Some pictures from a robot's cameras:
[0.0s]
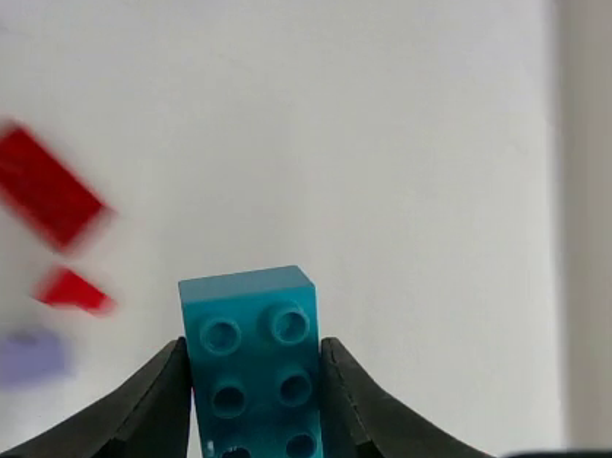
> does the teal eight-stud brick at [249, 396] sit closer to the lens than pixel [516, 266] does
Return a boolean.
true
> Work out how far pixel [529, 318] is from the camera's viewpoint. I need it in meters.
It's 0.504 m away.
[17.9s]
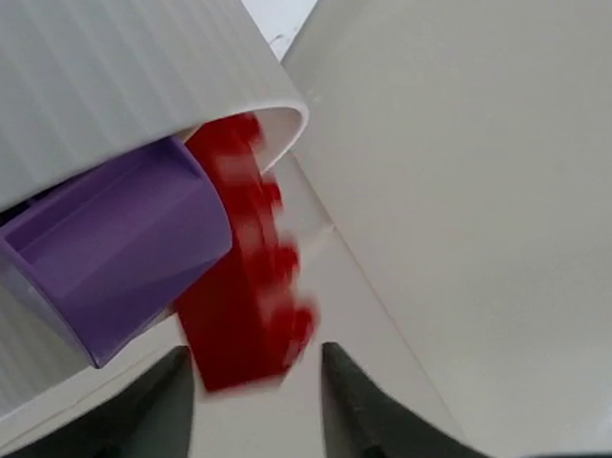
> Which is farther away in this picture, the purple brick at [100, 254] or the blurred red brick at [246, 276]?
It's the blurred red brick.
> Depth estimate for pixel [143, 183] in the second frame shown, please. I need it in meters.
The depth is 0.092 m.
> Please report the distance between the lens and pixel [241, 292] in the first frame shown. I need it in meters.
About 0.127 m from the camera.
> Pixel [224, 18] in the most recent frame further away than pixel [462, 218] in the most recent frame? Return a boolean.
false
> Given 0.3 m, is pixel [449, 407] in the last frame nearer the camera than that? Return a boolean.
false
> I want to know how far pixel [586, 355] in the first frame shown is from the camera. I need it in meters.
Somewhere near 0.550 m.
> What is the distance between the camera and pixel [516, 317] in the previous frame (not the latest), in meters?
0.495 m.
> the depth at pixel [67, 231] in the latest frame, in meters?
About 0.084 m.
